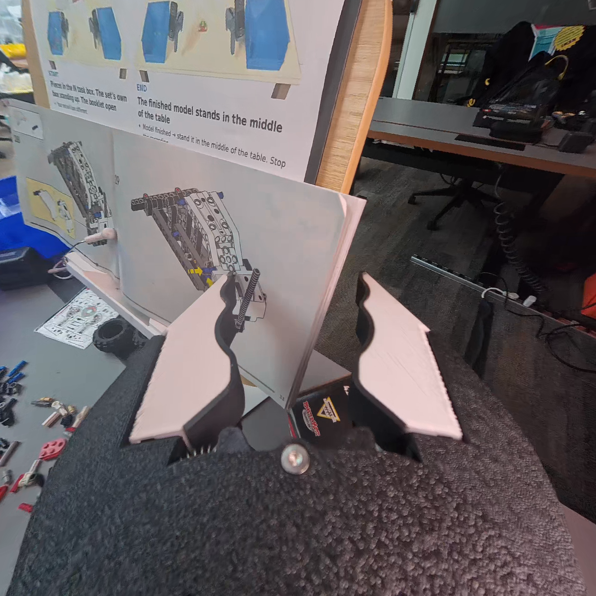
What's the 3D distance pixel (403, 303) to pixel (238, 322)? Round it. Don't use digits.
one hundred thirty-two centimetres
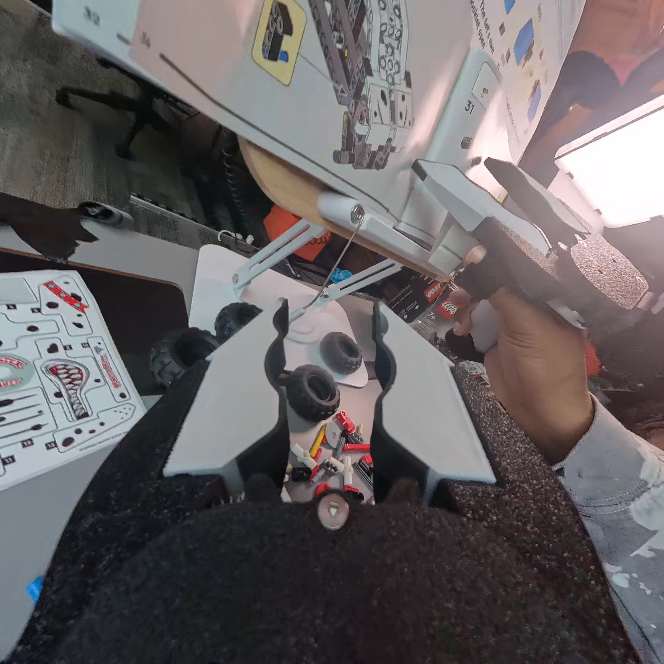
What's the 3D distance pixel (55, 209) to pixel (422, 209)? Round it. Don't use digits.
thirty centimetres
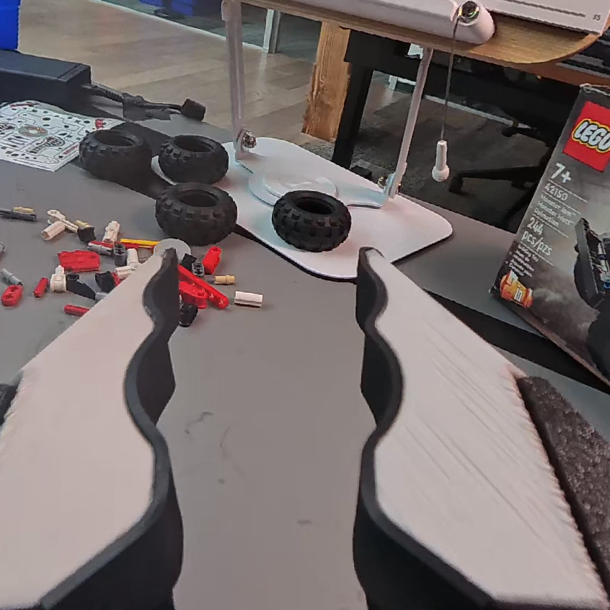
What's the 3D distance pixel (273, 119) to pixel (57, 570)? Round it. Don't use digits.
two hundred ninety-seven centimetres
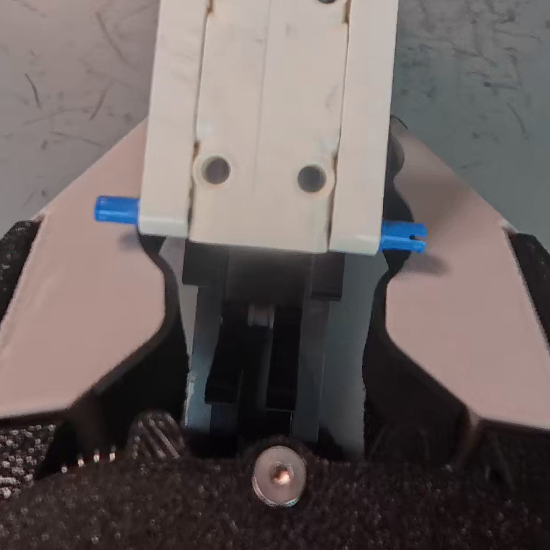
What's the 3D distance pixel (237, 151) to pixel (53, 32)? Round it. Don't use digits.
thirteen centimetres
